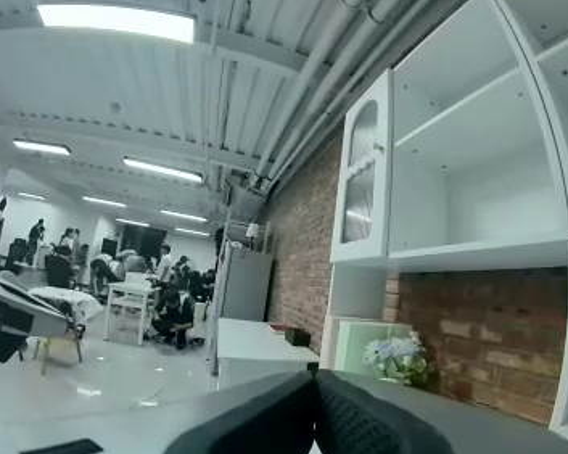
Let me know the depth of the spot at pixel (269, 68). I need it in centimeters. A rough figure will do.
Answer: 172 cm.
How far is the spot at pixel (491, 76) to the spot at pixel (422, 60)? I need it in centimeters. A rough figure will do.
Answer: 23 cm.
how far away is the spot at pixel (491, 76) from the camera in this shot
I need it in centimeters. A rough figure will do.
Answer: 55 cm.
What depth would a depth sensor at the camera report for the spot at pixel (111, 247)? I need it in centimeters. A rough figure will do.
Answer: 481 cm.
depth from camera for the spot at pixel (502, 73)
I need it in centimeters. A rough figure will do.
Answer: 51 cm.
